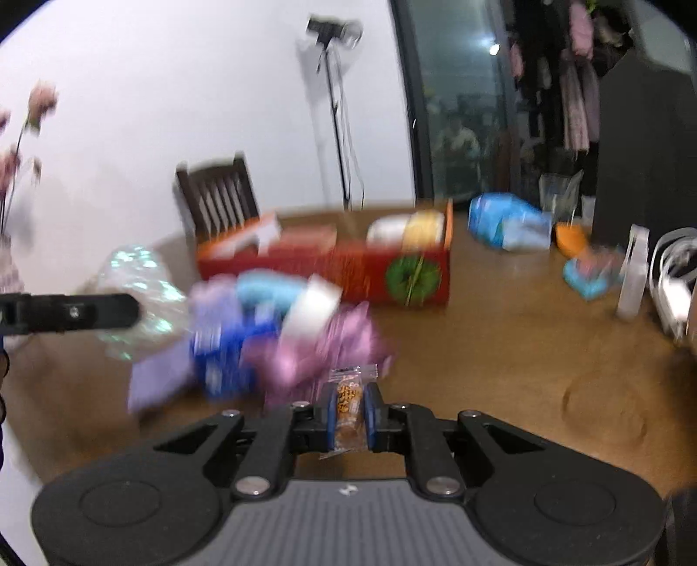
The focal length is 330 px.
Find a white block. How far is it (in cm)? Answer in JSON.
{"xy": [312, 311], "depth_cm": 26.2}
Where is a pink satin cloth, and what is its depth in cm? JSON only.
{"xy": [323, 348], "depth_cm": 22.9}
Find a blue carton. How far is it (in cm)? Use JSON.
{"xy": [222, 362], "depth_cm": 23.3}
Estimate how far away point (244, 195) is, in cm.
125.1
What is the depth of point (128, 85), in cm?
64.7
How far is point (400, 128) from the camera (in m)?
1.688
